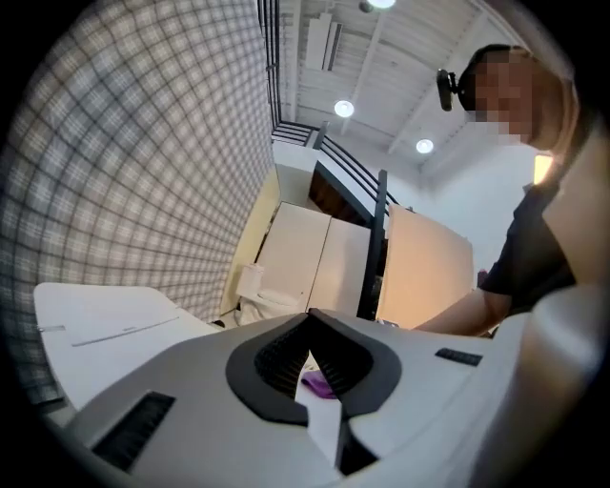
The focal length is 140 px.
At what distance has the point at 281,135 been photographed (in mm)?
2650

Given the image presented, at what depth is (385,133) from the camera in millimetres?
3674

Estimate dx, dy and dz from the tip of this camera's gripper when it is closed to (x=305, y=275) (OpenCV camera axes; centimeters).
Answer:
(-2.7, 42.8, 191.2)

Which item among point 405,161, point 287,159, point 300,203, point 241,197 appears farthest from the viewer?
point 405,161

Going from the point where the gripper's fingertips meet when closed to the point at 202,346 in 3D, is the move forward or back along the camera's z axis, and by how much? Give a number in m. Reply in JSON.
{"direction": "back", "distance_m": 0.058}

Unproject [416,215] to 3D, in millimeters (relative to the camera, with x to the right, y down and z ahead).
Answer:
(1540, -371, 1712)

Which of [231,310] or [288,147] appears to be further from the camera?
[288,147]

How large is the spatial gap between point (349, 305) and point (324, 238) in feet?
3.578

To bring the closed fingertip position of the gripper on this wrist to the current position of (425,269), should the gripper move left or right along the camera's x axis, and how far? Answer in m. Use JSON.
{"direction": "right", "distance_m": 1.505}

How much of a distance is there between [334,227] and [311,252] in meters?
0.589

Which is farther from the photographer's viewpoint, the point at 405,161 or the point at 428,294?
the point at 405,161

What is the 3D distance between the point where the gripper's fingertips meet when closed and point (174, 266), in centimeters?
82.2

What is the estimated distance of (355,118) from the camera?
138.98 inches

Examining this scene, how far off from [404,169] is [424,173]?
2.950 ft

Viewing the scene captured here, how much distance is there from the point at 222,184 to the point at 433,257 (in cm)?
244.2

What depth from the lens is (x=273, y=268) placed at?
77.80 inches

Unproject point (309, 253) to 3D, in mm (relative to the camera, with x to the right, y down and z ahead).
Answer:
(37, 161, 2141)

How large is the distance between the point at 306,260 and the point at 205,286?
1400 mm

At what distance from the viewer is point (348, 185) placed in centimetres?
283.4

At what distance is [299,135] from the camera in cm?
278.9

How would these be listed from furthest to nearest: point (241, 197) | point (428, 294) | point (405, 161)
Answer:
point (405, 161), point (428, 294), point (241, 197)

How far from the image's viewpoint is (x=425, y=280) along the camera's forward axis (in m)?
1.476

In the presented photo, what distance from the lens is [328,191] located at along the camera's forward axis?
2.988 m

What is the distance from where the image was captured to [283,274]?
1.975m

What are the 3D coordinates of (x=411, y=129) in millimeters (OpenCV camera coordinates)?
(3116, -3388, 3059)

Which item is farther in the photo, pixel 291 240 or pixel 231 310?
pixel 291 240

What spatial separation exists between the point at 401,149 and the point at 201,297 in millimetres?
6140
